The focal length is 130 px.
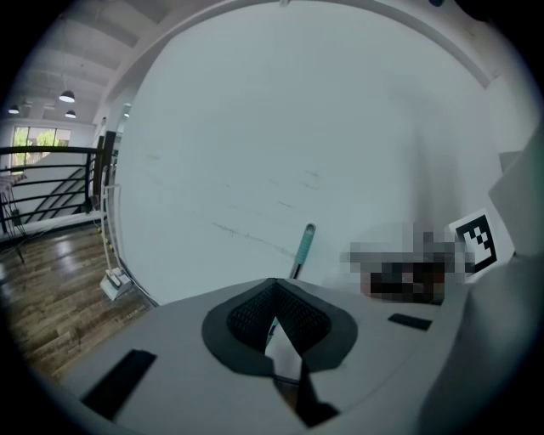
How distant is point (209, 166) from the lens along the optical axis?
347 mm

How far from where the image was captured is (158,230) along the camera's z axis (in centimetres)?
45.1

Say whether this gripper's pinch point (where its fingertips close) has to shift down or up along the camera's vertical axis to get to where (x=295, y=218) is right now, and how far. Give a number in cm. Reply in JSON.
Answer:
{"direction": "up", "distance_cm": 4.8}

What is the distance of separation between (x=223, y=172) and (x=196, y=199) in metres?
0.131

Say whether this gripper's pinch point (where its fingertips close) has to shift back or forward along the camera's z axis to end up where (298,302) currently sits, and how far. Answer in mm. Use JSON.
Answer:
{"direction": "back", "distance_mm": 39}

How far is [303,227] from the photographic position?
1.007 feet

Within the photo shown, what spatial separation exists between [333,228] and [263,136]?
288 millimetres

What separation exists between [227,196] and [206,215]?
96 millimetres

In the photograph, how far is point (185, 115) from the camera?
0.346 m

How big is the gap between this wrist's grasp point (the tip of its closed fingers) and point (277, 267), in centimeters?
24.1

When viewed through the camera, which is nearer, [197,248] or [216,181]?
[216,181]

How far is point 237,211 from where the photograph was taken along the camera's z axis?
0.343 m

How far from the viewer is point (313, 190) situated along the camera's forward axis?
11.43 inches

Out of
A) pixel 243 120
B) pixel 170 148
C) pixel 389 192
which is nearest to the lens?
pixel 389 192

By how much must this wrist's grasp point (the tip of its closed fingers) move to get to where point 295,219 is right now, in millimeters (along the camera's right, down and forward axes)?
(46, -45, 199)

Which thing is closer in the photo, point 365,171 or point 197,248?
point 365,171

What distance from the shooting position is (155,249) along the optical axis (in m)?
0.478

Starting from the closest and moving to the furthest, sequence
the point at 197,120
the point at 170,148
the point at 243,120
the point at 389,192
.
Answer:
the point at 389,192 → the point at 243,120 → the point at 197,120 → the point at 170,148

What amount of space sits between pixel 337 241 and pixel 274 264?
0.172m

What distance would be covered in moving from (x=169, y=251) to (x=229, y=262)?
0.313 m

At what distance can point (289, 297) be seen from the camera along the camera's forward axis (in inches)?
3.15

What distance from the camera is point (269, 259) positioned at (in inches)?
13.28

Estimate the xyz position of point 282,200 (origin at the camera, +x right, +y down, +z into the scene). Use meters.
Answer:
(0.023, -0.038, 0.311)

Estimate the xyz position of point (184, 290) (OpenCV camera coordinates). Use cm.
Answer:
(-38.9, 32.6, 45.4)

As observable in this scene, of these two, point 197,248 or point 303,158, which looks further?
point 197,248

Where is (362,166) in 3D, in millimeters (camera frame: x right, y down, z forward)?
(208, -116, 253)

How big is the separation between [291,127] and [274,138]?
5.3 centimetres
